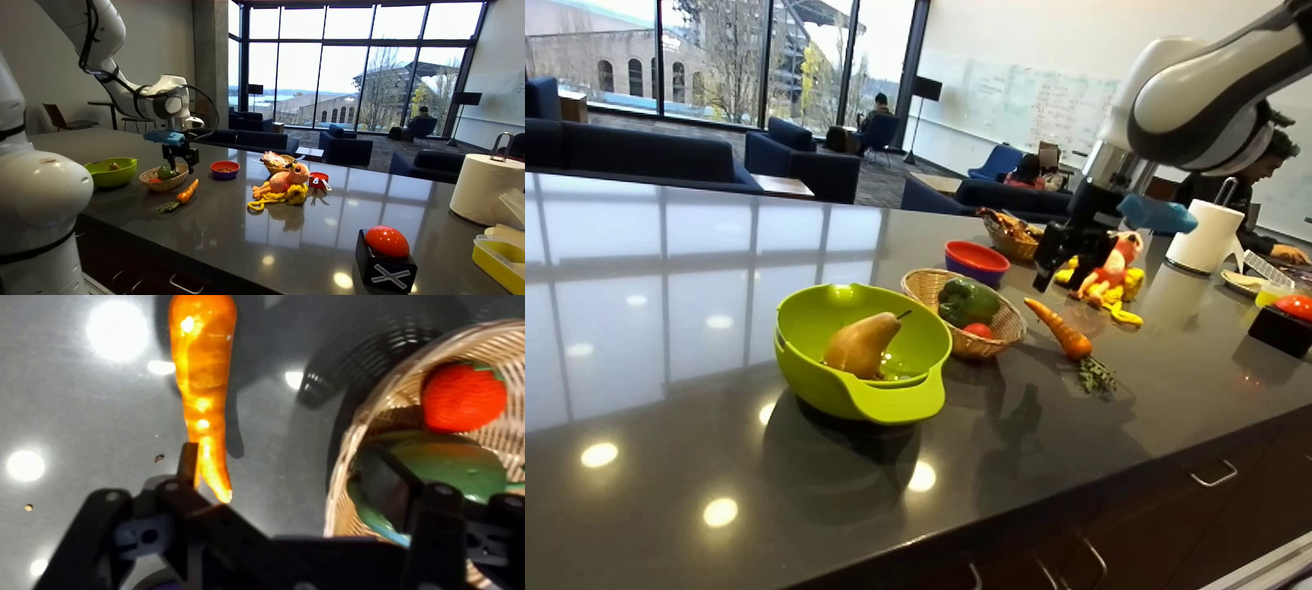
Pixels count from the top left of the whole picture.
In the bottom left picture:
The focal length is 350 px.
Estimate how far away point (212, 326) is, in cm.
19.8
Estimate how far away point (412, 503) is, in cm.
12.6
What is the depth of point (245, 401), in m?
0.27
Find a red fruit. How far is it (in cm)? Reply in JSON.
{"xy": [463, 398], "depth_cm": 22.1}
